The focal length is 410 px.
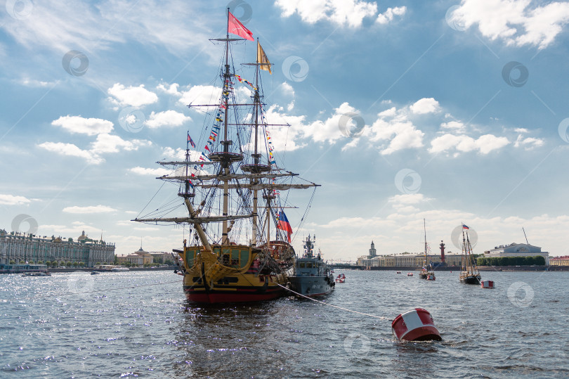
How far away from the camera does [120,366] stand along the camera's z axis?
18.2 metres

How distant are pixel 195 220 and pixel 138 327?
42.2 feet

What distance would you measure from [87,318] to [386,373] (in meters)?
27.3

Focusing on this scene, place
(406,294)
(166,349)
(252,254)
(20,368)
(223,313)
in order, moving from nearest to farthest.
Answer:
1. (20,368)
2. (166,349)
3. (223,313)
4. (252,254)
5. (406,294)

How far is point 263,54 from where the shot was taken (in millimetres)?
57125

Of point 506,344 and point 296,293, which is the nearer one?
point 506,344

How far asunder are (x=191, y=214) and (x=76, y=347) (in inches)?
742

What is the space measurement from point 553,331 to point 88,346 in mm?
28980

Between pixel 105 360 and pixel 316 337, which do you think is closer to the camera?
pixel 105 360

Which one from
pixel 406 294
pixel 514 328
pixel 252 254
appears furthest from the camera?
pixel 406 294

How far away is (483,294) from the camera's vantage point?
6012 centimetres

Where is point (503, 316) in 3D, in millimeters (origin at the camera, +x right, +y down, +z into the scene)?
(18457, 10725, 34906)

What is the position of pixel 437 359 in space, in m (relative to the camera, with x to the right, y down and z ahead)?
(7.14, 7.91, 19.25)

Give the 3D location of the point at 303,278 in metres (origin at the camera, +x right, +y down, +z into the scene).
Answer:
(2.22, 10.56, 49.38)

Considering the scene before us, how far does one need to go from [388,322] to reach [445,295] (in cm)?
3135

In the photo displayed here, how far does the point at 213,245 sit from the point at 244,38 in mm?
22068

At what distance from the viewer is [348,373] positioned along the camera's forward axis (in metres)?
17.3

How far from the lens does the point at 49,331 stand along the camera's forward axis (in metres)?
27.5

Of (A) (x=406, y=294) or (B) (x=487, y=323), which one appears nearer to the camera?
(B) (x=487, y=323)

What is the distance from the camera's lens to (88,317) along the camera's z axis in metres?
35.2

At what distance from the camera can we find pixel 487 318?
1336 inches

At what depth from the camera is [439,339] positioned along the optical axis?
76.1ft

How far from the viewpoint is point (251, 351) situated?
20.7 meters
